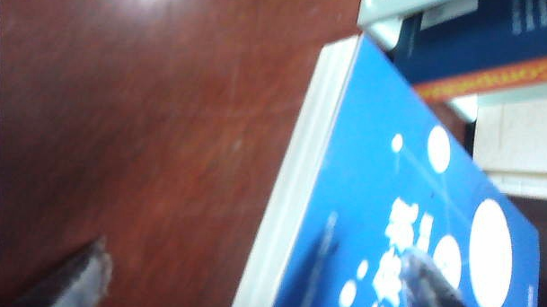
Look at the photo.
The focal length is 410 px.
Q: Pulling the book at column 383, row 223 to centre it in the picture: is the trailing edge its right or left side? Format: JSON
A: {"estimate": "right"}
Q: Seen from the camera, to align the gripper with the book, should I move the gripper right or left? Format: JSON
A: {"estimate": "right"}
